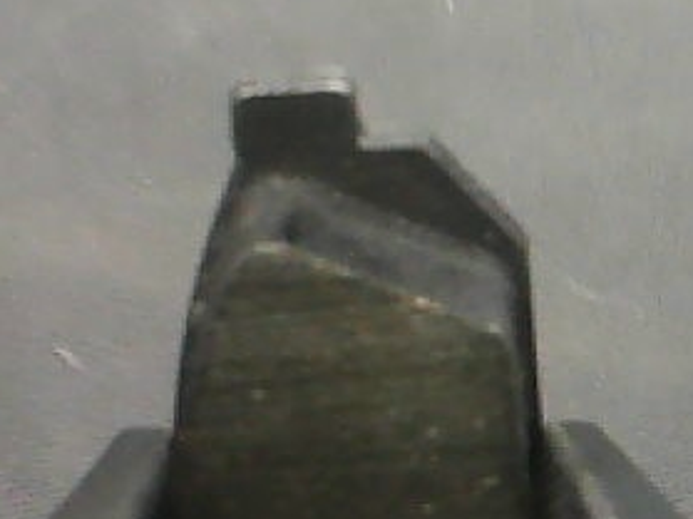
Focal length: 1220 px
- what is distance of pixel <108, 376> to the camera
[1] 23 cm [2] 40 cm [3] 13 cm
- [2]
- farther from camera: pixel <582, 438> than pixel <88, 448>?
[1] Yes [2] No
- [2]
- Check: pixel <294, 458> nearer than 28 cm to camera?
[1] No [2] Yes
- [2]
